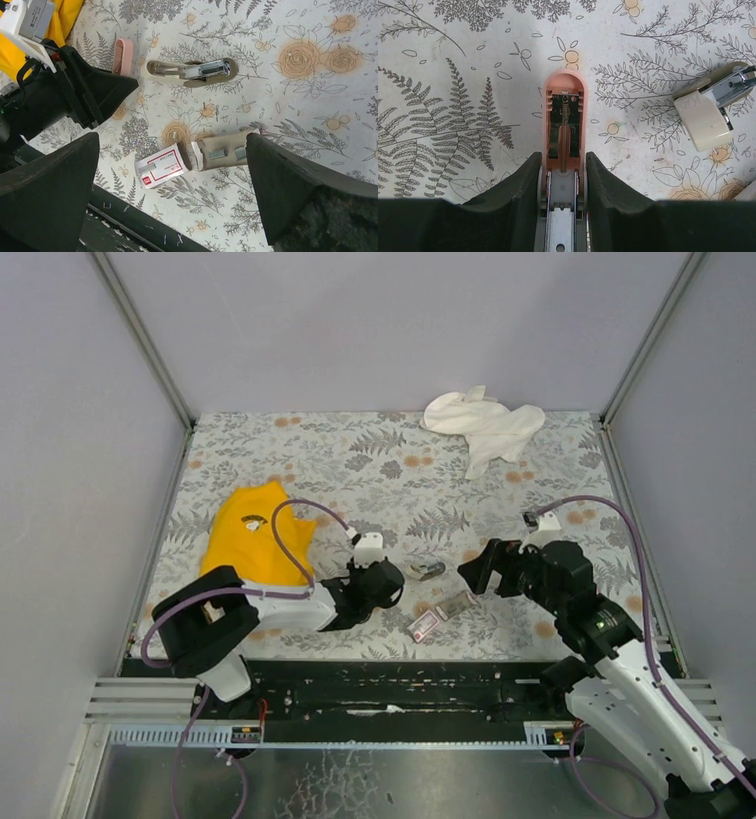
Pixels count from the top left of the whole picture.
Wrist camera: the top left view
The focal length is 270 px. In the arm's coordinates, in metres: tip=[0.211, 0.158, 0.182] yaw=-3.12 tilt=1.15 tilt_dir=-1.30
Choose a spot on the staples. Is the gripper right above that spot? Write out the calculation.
Staples: at (163, 166)
Going straight down, the gripper lands at: (248, 152)
Gap right in the image ~ -0.100 m
Gap up in the image ~ -0.015 m
Image right, in the arm's axes = (cos(yaw), sin(yaw)) = (cos(-3.12), sin(-3.12)) = (-1.000, -0.022)
Image up, in the arm's axes = (-sin(yaw), cos(yaw)) = (0.022, -1.000)
Move = gap right * image right + gap up * image up = -0.100 * (-1.000, -0.022) + (-0.015) * (0.022, -1.000) = (0.100, 0.017) m
Target = tip + move = (0.211, 0.158) + (0.100, 0.017) = (0.311, 0.175) m
Distance to move = sqrt(0.100**2 + 0.017**2) = 0.101 m
Lined up (within 0.02 m)? 0.101 >= 0.02, so no
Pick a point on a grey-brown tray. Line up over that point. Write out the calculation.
Grey-brown tray: at (222, 151)
Going straight down, the gripper lands at: (248, 152)
Gap right in the image ~ -0.027 m
Gap up in the image ~ 0.002 m
Image right, in the arm's axes = (cos(yaw), sin(yaw)) = (cos(-3.12), sin(-3.12)) = (-1.000, -0.022)
Image up, in the arm's axes = (-sin(yaw), cos(yaw)) = (0.022, -1.000)
Move = gap right * image right + gap up * image up = -0.027 * (-1.000, -0.022) + 0.002 * (0.022, -1.000) = (0.027, -0.001) m
Target = tip + move = (0.211, 0.158) + (0.027, -0.001) = (0.238, 0.157) m
Distance to move = sqrt(0.027**2 + (-0.001)**2) = 0.027 m
Already lined up (within 0.02 m)? 0.027 >= 0.02, so no
